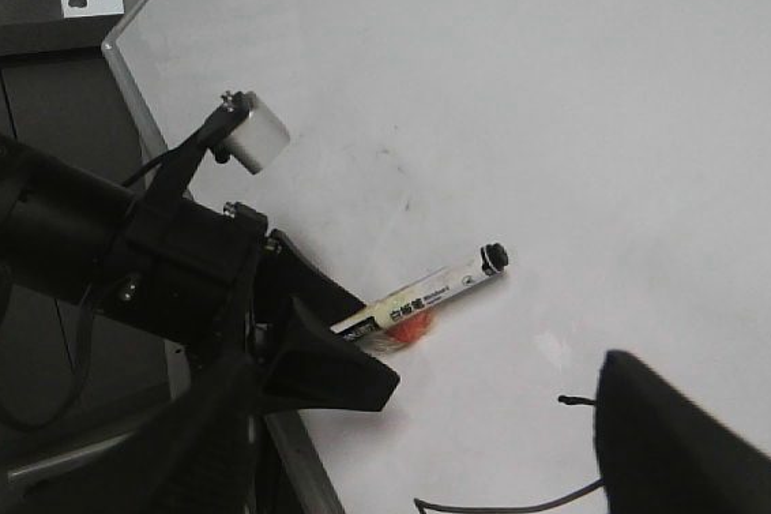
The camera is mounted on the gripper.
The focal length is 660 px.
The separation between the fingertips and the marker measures 9 in.
